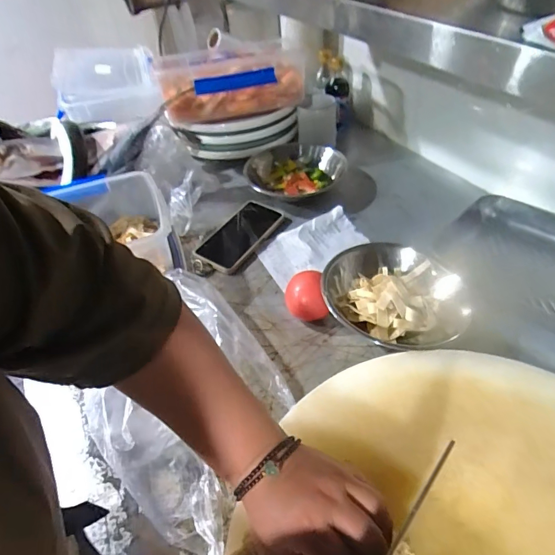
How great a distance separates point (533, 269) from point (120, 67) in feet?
3.375

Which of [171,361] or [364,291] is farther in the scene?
[364,291]

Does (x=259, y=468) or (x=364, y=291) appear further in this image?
(x=364, y=291)

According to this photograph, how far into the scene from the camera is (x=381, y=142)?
3.005ft

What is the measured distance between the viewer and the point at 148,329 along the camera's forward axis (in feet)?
0.947

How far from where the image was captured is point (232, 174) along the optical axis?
86.9 cm

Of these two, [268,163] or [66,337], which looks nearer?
[66,337]

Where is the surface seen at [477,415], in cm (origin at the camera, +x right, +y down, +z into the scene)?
(19.5, 13.4, 39.9)

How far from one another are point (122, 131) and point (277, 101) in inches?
12.13

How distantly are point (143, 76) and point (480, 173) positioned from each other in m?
0.887

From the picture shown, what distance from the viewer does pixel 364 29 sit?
45.6 cm

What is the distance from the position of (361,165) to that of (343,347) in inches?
18.16

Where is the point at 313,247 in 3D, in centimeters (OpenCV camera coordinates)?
(6.0, -5.0, 68.3)

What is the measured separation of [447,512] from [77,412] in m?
0.434

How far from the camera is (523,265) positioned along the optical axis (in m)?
0.629

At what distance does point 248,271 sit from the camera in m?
0.655

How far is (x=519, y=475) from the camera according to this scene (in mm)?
364

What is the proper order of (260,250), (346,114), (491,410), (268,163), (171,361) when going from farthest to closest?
(346,114)
(268,163)
(260,250)
(491,410)
(171,361)

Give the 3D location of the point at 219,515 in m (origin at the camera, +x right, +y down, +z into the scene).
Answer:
(-0.057, 0.234, 0.403)

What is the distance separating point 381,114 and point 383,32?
49.4 cm

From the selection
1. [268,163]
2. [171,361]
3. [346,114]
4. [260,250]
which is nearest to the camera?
[171,361]

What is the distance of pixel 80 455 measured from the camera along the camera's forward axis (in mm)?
459

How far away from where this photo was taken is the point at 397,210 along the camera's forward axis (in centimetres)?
72.2
